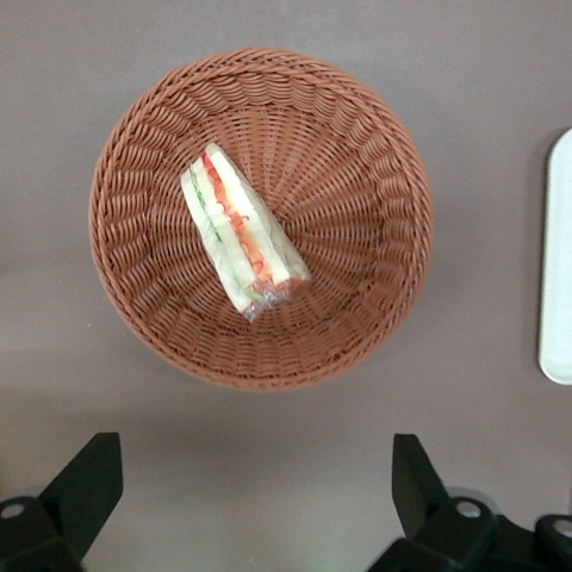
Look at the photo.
(1) Tell me the width of the round reddish-brown basket in the real world.
a) 0.288 m
b) 0.532 m
Solution: a
(2) I need the actual distance from the sandwich near column 241, row 232 to the round reddish-brown basket near column 374, row 286, not the on-screen one.
a) 0.153 m
b) 0.401 m
c) 0.247 m
Solution: a
